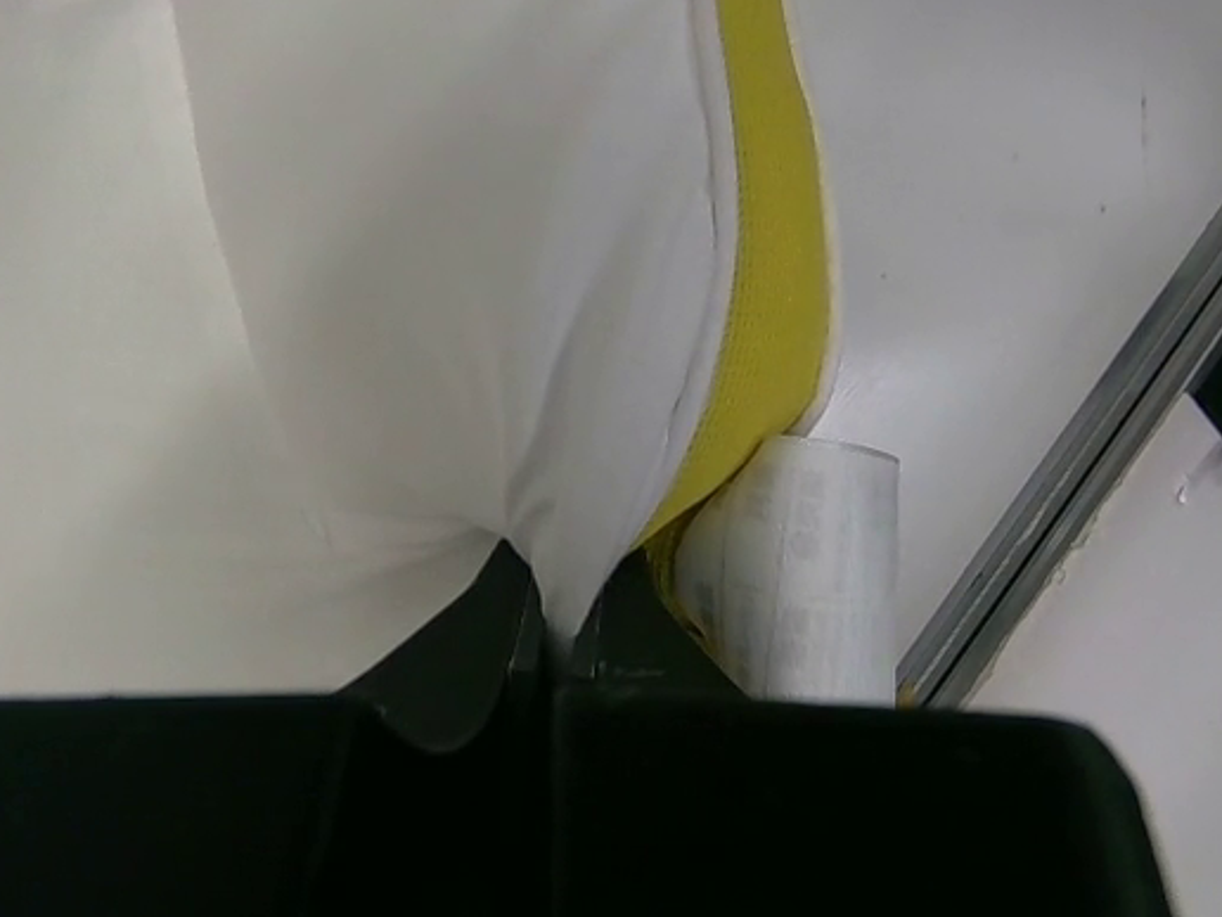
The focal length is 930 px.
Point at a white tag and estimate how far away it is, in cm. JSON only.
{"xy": [813, 546], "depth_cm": 13.0}
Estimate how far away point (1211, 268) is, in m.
0.516
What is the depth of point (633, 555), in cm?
12.4
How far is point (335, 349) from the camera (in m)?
0.300
